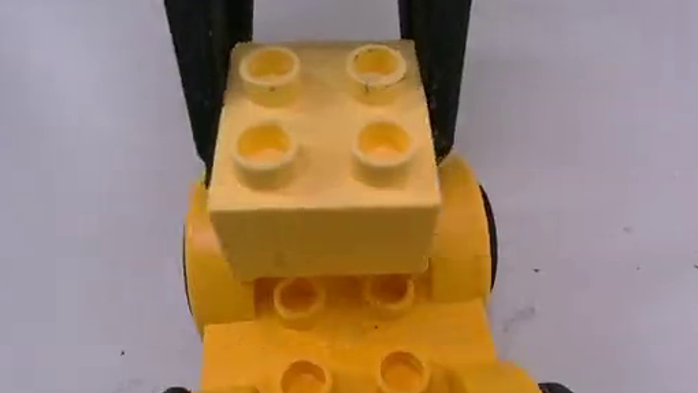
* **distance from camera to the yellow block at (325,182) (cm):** 7.7
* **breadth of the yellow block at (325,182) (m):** 0.032
